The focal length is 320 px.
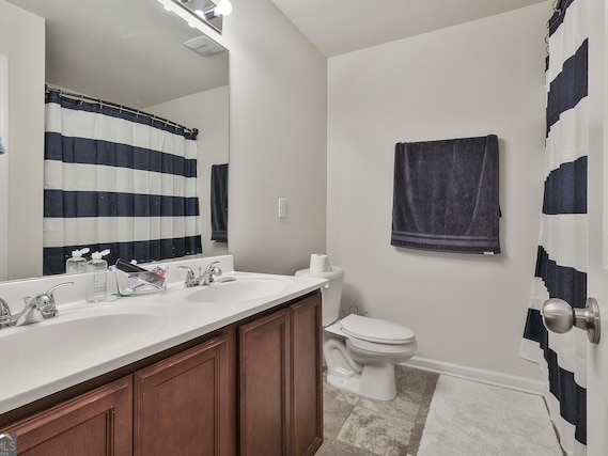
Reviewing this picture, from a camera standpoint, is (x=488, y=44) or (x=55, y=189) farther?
(x=488, y=44)

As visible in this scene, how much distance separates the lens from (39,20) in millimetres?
973

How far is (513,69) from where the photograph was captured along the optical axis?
2.09m

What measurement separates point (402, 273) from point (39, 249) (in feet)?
7.00

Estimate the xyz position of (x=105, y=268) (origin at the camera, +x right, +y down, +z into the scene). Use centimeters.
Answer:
(-69, 14, 108)

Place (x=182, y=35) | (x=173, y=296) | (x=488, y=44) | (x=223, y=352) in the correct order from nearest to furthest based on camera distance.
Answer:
(x=223, y=352) → (x=173, y=296) → (x=182, y=35) → (x=488, y=44)

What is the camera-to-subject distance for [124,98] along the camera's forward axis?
121 centimetres

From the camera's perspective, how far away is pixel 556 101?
5.27 ft

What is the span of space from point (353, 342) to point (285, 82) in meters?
1.71

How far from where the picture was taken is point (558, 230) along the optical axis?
1.47m

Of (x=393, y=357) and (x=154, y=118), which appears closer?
(x=154, y=118)

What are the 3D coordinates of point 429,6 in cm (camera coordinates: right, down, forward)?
(78, -139, 204)

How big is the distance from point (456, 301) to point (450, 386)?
0.54 meters

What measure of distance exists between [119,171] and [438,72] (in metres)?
2.17

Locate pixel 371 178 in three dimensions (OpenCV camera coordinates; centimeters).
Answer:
(52, -38, 250)

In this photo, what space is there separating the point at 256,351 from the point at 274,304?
0.16m

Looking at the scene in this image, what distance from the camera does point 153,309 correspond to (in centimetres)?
96

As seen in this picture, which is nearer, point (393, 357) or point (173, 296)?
point (173, 296)

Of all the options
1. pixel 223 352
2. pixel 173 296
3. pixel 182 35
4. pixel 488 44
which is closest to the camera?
pixel 223 352

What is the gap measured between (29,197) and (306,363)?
1.15 m

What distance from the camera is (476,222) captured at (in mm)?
2133

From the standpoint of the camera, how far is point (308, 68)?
2400 millimetres

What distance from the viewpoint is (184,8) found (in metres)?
1.43
